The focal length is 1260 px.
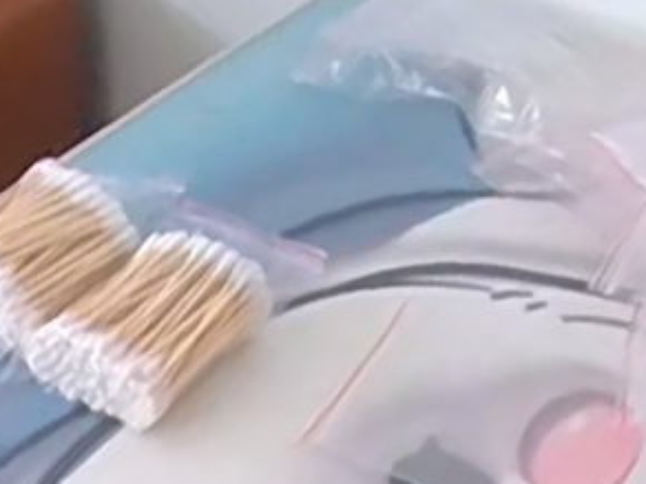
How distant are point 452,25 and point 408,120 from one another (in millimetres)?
63

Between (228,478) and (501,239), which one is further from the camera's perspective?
(501,239)

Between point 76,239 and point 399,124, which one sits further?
point 399,124

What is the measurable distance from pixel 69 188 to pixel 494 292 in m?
0.173

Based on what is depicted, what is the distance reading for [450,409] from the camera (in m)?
0.452

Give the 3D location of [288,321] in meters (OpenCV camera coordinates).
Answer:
(-0.013, 0.030, 0.480)

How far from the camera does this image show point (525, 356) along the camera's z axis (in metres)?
0.471

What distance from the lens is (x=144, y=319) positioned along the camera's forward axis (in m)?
0.441

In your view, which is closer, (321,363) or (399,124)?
(321,363)

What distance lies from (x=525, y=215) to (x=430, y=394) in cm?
11.2

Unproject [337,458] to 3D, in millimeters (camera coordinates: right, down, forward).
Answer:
(5, 75, 434)

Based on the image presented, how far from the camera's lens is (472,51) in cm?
59.4

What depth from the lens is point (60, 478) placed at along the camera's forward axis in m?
0.429

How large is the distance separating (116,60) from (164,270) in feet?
1.262

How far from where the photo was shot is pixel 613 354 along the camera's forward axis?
1.535 feet

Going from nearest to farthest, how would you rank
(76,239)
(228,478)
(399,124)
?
1. (228,478)
2. (76,239)
3. (399,124)

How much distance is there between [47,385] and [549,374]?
182mm

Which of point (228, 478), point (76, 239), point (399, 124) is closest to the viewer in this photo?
point (228, 478)

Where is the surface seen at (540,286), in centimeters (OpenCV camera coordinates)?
(8.6, 1.8, 50.4)

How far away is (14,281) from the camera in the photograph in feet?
1.516

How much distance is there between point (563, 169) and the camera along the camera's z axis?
544 millimetres

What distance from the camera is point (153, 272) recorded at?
45.8 cm

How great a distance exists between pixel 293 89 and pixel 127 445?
0.224 meters
